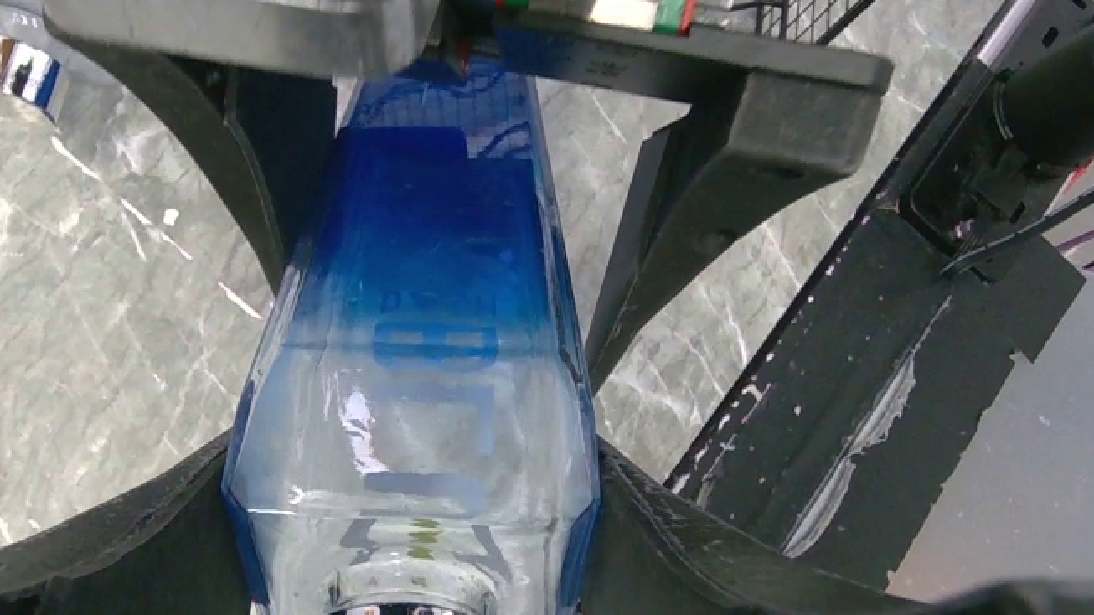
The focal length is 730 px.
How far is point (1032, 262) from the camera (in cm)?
40.1
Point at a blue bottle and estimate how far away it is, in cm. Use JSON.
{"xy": [412, 486], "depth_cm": 11.2}
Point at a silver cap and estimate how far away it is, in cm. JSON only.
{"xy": [9, 67], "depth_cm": 25.8}
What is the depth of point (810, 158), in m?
0.111
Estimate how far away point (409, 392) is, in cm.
12.1
